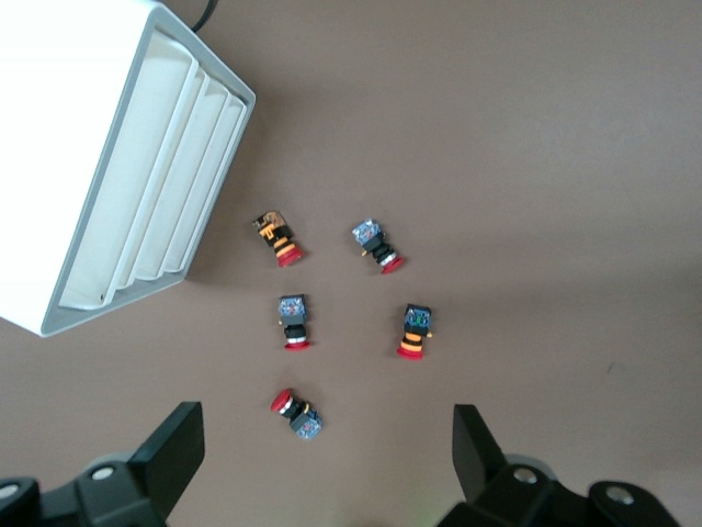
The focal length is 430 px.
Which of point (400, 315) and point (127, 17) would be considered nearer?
point (127, 17)

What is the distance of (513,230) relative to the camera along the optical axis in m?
0.609

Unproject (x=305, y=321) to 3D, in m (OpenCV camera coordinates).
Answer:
(-0.073, 0.079, 0.638)

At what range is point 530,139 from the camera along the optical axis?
590 mm

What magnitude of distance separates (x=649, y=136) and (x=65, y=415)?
97.4 centimetres

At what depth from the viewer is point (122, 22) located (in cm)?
31.2

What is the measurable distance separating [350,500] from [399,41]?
69.5 cm

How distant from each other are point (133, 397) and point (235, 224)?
0.325 meters

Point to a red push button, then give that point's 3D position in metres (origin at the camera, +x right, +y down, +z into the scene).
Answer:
(296, 411), at (-0.088, 0.217, 0.646)

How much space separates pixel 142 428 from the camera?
26.61 inches

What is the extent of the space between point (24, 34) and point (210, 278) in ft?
1.222

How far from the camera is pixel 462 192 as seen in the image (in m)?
0.604

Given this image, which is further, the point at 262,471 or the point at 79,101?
the point at 262,471

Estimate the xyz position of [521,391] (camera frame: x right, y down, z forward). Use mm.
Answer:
(255, 188, 645)

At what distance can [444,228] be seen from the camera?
61.2 centimetres

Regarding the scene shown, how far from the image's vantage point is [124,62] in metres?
0.316

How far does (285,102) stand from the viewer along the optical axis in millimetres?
594

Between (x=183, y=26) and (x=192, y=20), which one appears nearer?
(x=183, y=26)
